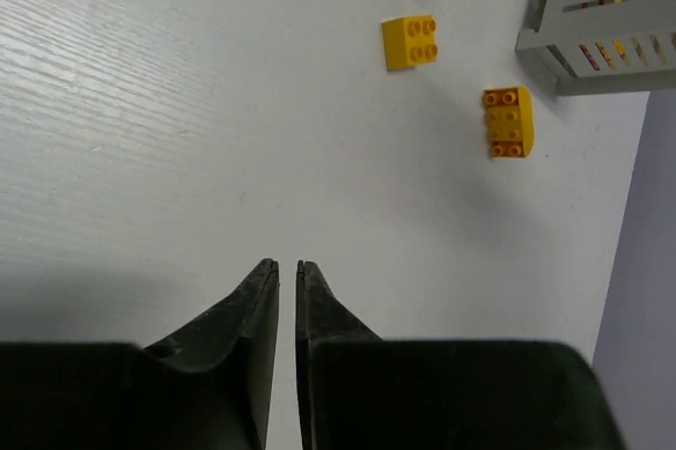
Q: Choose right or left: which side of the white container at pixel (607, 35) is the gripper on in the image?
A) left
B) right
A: A
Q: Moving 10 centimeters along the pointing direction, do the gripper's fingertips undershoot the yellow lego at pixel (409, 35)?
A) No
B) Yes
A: B
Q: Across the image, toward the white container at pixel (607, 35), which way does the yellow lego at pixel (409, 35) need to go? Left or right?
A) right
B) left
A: A
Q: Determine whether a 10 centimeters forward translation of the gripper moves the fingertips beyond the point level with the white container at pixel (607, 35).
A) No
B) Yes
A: A
